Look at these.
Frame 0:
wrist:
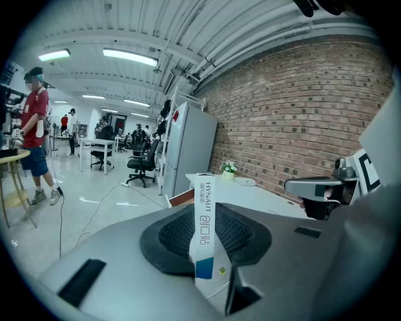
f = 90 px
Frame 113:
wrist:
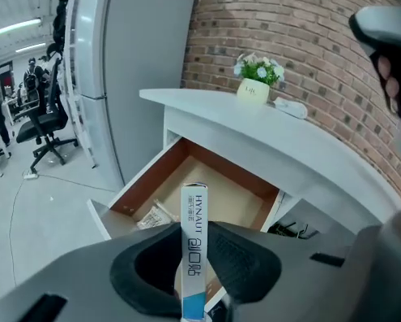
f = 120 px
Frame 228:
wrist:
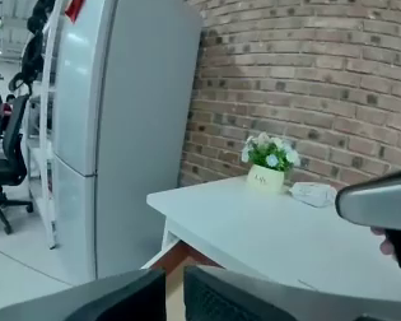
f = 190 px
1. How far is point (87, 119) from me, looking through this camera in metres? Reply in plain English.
That's 0.6 m.
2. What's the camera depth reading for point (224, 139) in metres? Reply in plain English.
Somewhere near 1.0 m.
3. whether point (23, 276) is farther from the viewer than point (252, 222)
yep
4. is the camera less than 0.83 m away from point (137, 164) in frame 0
nope
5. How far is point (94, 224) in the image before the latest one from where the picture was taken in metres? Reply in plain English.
Approximately 0.6 m.
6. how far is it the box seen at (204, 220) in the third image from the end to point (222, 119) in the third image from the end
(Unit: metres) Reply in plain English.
approx 1.5 m
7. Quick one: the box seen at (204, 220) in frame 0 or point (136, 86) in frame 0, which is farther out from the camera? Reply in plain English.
Probably point (136, 86) in frame 0.
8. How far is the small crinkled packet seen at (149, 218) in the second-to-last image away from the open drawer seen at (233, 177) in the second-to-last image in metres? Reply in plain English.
Around 0.3 m, point to point.
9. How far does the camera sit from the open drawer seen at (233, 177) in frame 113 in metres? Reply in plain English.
Approximately 0.4 m.
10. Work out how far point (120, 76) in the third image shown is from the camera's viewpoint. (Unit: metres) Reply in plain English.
I'd say 0.6 m.
